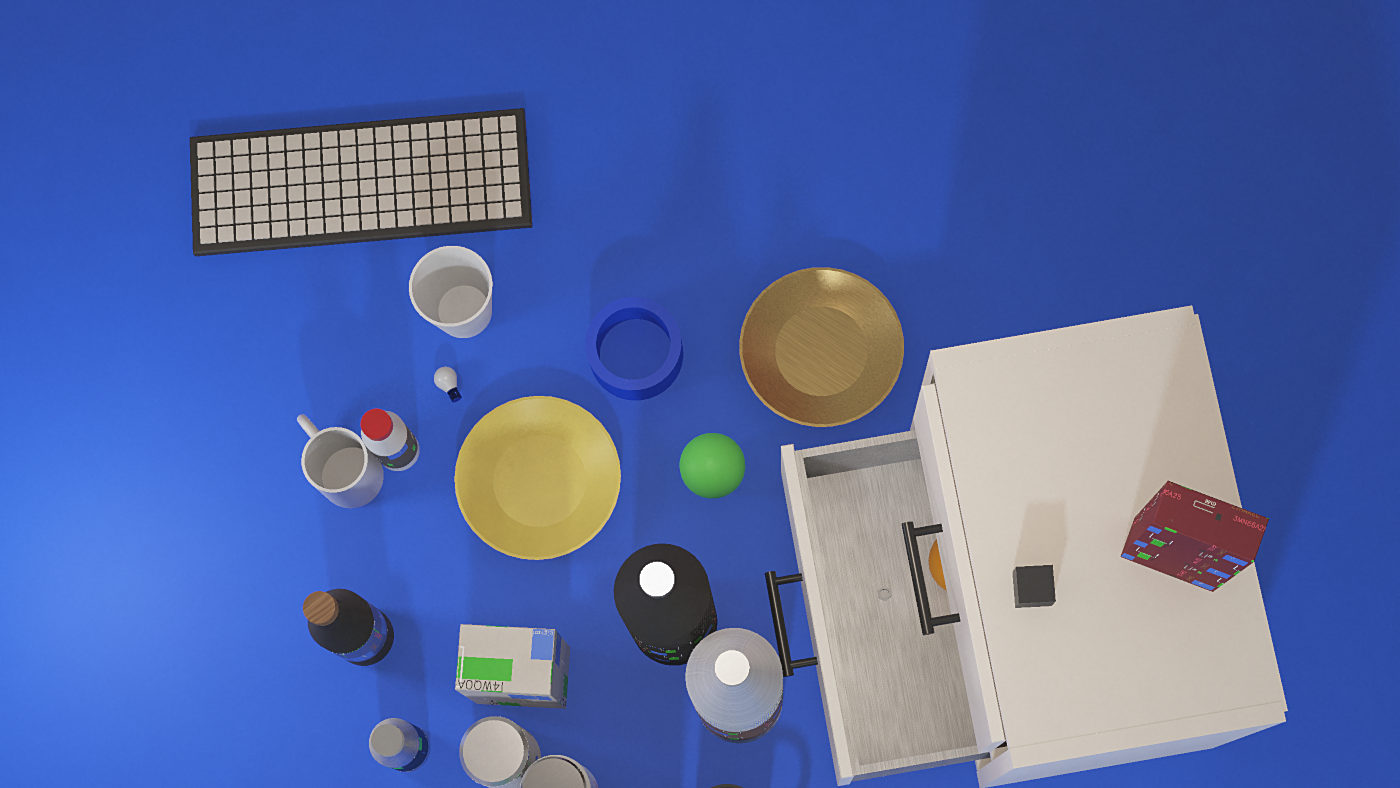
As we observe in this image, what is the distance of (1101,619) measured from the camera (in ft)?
6.36

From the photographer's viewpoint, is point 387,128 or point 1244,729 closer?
point 1244,729

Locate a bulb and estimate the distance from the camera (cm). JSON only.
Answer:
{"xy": [447, 382], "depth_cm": 233.3}

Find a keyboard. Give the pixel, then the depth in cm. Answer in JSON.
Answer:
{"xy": [360, 182], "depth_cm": 238.9}

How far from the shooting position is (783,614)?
2.29 m

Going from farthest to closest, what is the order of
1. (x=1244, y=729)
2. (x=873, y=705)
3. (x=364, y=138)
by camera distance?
(x=364, y=138) → (x=873, y=705) → (x=1244, y=729)

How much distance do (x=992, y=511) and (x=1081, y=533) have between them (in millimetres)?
78

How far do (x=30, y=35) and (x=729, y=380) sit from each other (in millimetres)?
852

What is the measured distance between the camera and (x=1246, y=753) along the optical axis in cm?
224.2

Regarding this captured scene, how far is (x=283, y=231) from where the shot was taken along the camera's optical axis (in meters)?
2.38

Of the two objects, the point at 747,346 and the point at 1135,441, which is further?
the point at 747,346

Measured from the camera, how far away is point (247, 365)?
236.7 centimetres

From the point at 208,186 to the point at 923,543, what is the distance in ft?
2.75

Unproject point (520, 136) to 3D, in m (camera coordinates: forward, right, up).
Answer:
(2.397, -0.190, 0.272)

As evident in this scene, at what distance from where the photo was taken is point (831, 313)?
2352 mm

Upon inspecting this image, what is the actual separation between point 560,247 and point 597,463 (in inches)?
9.36

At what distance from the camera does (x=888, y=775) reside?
7.384 ft

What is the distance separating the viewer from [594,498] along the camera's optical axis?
2313 millimetres

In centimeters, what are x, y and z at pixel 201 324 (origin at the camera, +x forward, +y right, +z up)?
(237.9, -52.3, 7.3)
